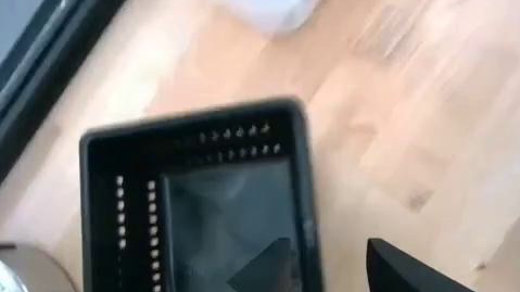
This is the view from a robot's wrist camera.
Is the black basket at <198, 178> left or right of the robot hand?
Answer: Left
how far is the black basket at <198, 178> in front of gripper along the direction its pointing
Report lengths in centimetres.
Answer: 11.7 cm
